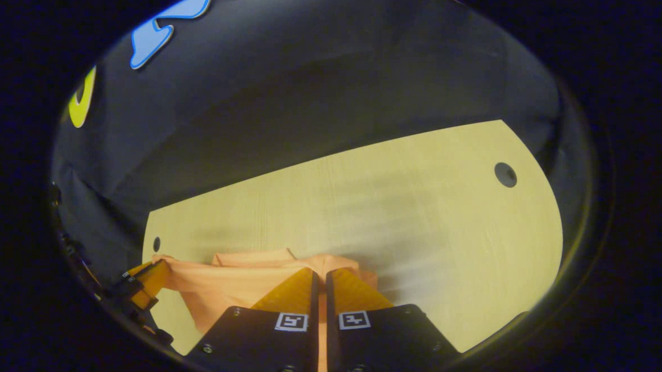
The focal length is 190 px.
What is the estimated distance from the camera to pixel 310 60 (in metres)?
0.182

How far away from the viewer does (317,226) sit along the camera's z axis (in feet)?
0.848

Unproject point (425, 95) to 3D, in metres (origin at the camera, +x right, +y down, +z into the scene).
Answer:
(0.164, -0.174, 0.239)

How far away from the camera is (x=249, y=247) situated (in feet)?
0.854

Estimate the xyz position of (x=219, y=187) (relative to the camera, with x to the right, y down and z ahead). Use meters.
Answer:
(-0.272, 0.005, 0.380)

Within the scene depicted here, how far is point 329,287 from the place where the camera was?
0.327 ft

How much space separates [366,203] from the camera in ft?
0.855

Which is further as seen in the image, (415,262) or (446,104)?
(446,104)

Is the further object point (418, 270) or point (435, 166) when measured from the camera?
point (435, 166)

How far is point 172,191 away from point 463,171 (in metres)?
0.680

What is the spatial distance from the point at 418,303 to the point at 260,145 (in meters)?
0.369

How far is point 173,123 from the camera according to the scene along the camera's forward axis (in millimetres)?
210

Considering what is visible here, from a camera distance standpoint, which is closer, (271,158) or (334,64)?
(334,64)

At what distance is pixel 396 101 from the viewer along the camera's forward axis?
252mm

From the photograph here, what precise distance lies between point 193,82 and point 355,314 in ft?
1.119

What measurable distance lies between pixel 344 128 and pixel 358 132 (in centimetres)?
2.9

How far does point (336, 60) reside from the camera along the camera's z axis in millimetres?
187

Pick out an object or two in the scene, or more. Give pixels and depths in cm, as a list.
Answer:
- table [409,205]: 24.1 cm
